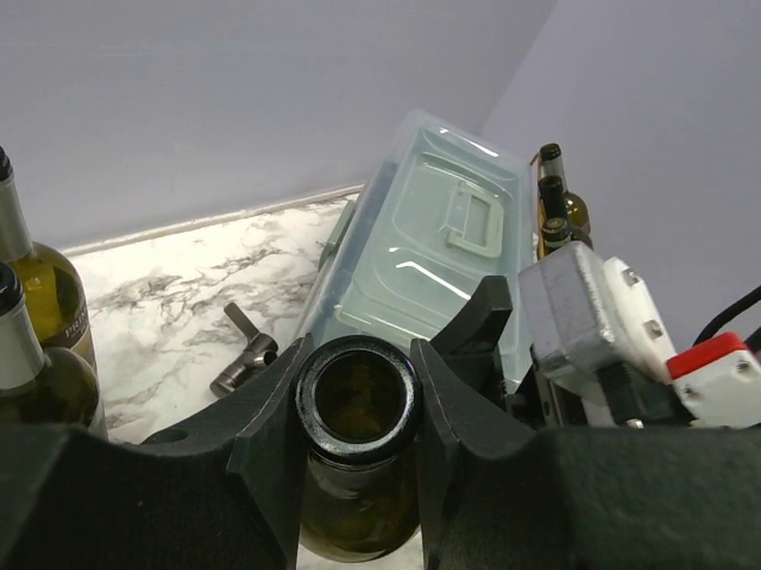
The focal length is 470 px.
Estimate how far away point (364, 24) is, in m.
0.601
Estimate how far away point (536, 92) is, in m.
0.902
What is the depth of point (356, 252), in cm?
40.9
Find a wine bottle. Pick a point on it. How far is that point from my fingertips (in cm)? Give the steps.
Where the fingertips would meet: pixel (363, 349), depth ≈ 14.9 cm
Wine bottle: pixel (551, 154), depth ≈ 63.9 cm
Forward = object depth − fingertip depth = 63.9 − 14.9 = 49.0 cm
Right of the fingertips ≈ 23.6 cm
Down from the fingertips ≈ -20.6 cm
Straight-line distance = √(forward² + right² + down²) = √(49.0² + 23.6² + (-20.6)²) = 58.2 cm
